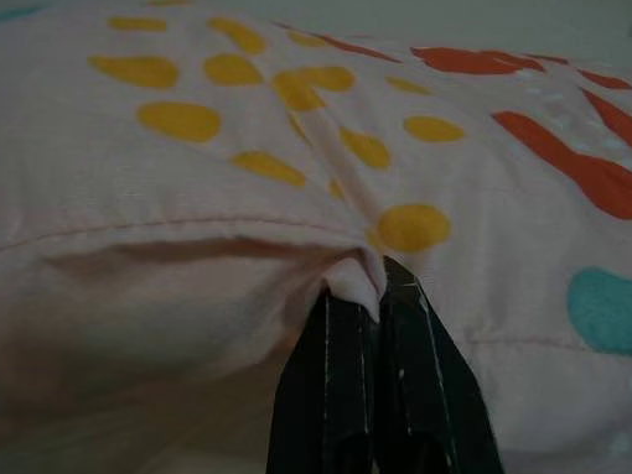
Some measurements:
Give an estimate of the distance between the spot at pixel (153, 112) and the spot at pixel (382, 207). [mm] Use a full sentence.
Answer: A straight line from the spot at pixel (153, 112) to the spot at pixel (382, 207) would be 57 millimeters long.
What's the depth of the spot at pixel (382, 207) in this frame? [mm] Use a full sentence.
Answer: Judging by eye, the spot at pixel (382, 207) is 118 millimeters from the camera.
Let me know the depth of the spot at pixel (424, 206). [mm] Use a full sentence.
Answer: The estimated depth of the spot at pixel (424, 206) from the camera is 120 millimeters.
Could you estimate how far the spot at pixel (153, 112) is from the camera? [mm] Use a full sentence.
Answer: The depth at the spot at pixel (153, 112) is 116 millimeters.
